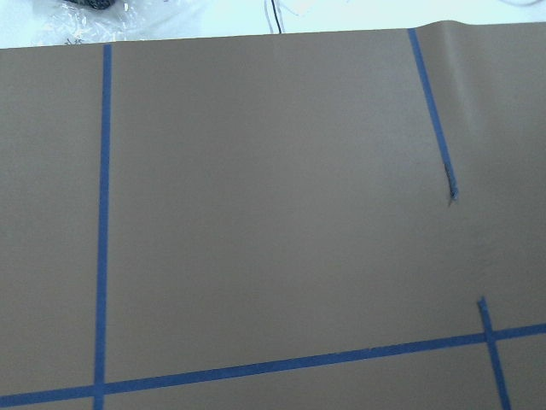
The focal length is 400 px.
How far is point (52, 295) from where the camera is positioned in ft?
1.309

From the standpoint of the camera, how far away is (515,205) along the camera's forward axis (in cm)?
47.5

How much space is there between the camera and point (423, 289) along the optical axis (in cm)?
43.4

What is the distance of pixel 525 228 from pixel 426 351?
19.3 centimetres

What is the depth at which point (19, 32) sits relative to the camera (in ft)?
1.964

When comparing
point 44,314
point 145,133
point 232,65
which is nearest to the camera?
point 44,314

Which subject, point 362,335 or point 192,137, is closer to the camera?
point 362,335

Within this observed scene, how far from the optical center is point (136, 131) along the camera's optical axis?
0.461 meters

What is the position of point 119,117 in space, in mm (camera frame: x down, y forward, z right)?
(-105, 465, -180)

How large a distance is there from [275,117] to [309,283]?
0.202m

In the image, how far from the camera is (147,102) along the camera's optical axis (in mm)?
474

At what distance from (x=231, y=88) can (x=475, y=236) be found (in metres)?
0.339

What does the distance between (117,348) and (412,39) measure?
52.0 cm

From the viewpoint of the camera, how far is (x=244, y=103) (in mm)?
485

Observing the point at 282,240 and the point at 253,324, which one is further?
the point at 282,240

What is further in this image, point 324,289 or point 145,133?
point 145,133

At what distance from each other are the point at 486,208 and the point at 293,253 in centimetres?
23.9

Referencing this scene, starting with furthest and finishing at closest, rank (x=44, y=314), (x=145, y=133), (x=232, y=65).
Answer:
(x=232, y=65) > (x=145, y=133) > (x=44, y=314)

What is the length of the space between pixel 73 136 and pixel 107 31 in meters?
0.248

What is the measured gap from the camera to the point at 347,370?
1.320 feet

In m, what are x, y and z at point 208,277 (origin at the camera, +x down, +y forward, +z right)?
(0.073, 0.418, -0.068)

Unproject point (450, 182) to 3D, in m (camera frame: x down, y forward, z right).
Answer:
(-0.030, 0.475, 0.213)

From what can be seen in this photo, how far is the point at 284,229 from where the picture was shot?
441 mm
